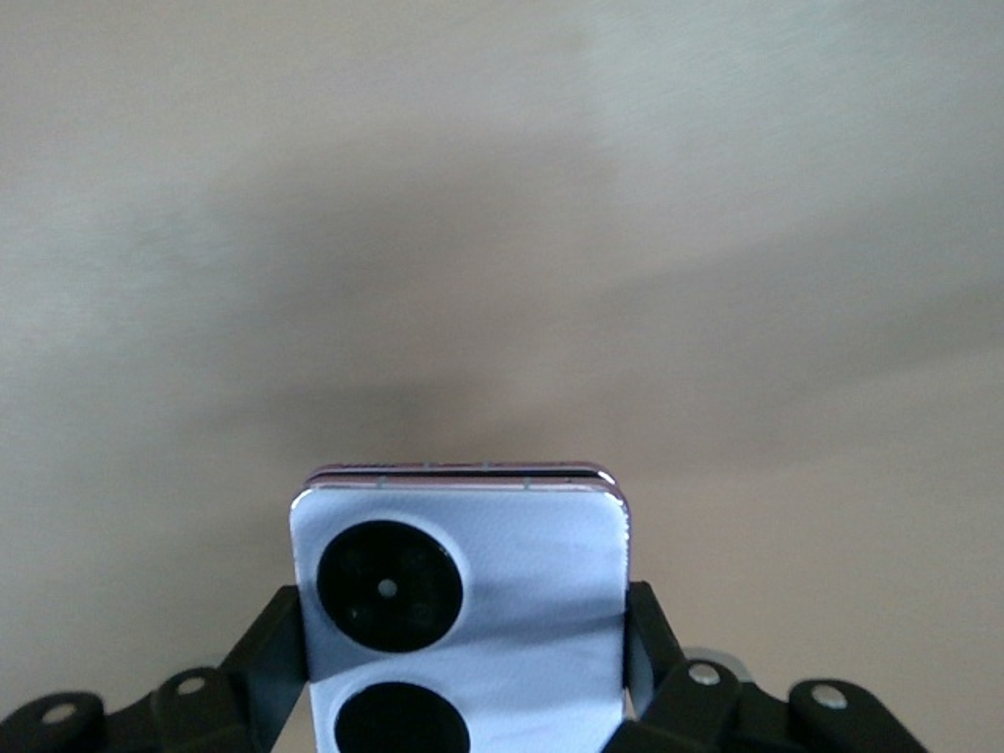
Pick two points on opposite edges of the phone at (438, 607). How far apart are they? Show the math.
Physical size ≈ 7.4 cm
Opposite edges: (301, 607), (625, 607)
Size in pixels = 625 − 301 = 324 px
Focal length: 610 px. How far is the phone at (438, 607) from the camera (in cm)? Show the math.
Depth = focal length × physical size ÷ size in pixels = 610 × 7.4 ÷ 324 = 13.9 cm
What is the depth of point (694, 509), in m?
0.283
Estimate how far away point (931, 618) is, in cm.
30.1
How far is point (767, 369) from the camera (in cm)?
25.7
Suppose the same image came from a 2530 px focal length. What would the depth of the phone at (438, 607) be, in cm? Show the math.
Depth = focal length × physical size ÷ size in pixels = 2530 × 7.4 ÷ 324 = 57.8 cm
